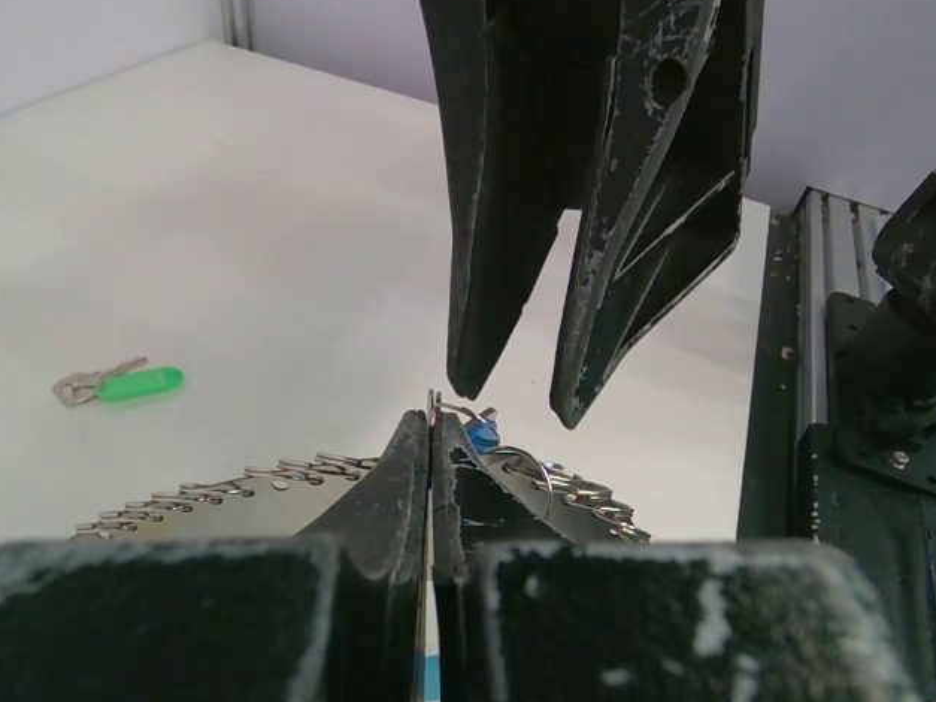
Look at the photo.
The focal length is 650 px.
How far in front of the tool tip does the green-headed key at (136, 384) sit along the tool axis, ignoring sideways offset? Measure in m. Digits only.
0.144
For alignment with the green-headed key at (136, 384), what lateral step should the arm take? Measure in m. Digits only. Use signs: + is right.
-0.176
